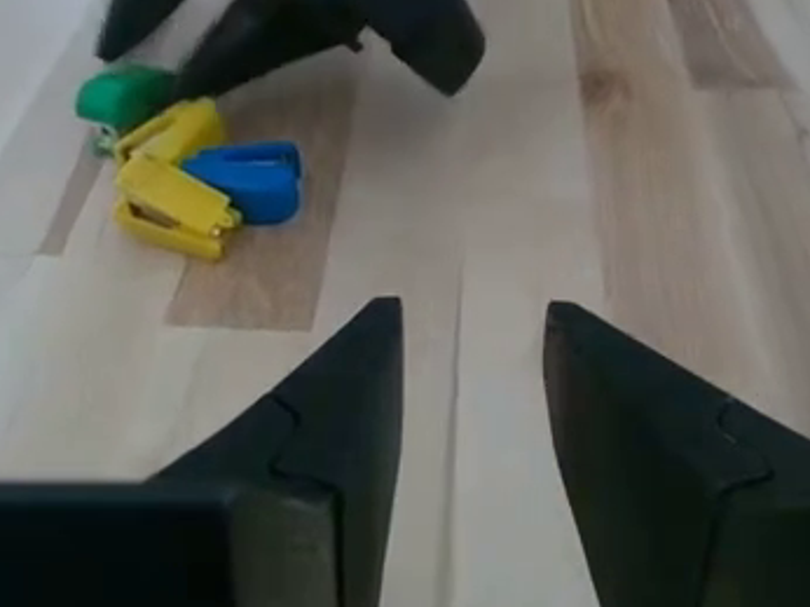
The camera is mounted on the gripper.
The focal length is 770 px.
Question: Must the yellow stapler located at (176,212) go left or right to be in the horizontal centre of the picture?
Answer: Right.

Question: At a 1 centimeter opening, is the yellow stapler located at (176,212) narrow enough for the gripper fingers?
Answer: No.

